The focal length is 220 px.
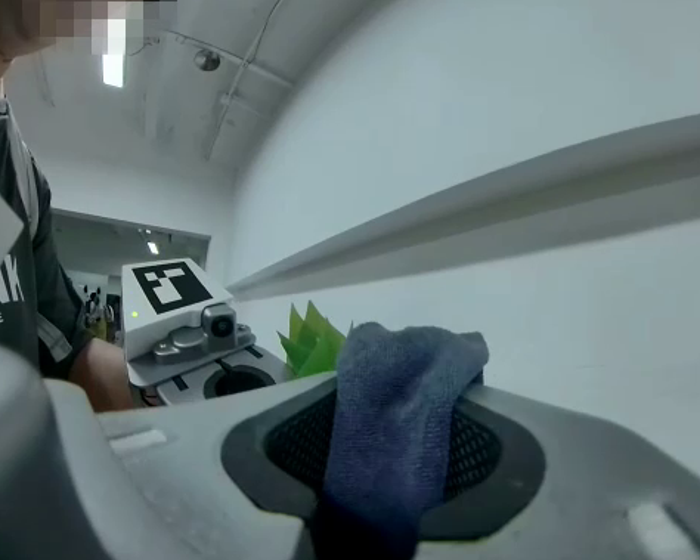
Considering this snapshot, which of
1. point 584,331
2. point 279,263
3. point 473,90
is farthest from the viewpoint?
point 279,263

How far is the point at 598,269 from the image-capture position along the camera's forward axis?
0.958ft

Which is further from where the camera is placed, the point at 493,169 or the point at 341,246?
the point at 341,246

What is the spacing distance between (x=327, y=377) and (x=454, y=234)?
593 mm

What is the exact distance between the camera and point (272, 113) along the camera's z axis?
1.875m

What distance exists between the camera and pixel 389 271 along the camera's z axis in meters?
0.764

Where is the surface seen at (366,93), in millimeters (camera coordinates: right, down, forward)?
(40, -735, 719)

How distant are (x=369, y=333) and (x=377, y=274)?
727 millimetres

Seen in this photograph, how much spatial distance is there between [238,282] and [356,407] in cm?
217.8

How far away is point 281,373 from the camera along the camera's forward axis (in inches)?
6.67

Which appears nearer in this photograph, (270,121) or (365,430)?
(365,430)

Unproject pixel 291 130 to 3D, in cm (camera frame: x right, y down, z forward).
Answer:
(-42.1, -98.0, 131.6)

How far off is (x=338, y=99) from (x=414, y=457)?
1.236 meters

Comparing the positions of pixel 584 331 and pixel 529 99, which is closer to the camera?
pixel 529 99

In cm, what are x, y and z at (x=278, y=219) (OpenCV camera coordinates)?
(-41.3, -33.8, 124.0)

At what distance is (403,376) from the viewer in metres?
0.080

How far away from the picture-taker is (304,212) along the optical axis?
3.227 feet

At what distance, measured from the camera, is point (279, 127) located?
1.555m

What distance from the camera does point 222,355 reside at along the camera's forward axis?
6.36 inches

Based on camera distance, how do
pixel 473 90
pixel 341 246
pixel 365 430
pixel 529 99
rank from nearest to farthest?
1. pixel 365 430
2. pixel 529 99
3. pixel 473 90
4. pixel 341 246

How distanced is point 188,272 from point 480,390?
0.224 meters

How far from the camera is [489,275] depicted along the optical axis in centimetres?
49.4

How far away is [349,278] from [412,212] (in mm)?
442
